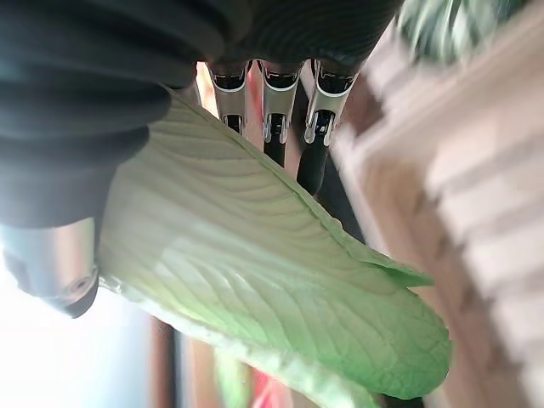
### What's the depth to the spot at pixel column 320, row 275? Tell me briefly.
Maybe 4.3 in.

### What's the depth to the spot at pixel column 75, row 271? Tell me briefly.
Maybe 3.2 in.

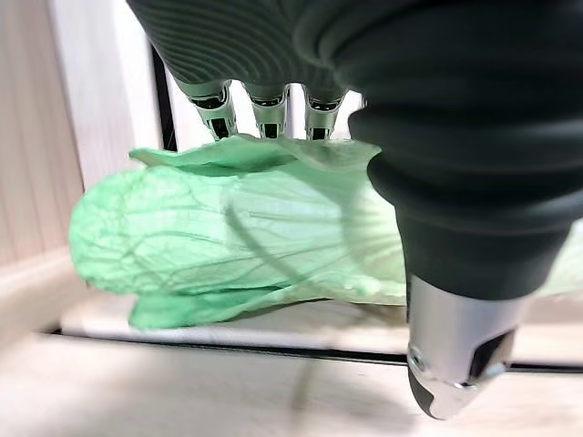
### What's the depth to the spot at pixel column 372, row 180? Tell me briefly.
Maybe 3.1 in.

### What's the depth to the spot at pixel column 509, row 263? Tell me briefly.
Maybe 1.9 in.

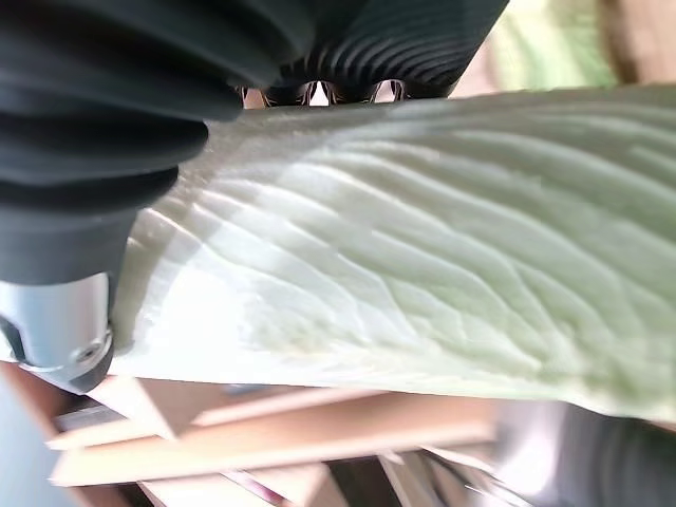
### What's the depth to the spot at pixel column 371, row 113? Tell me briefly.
Maybe 3.1 in.

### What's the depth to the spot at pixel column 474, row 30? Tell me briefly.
Maybe 2.7 in.

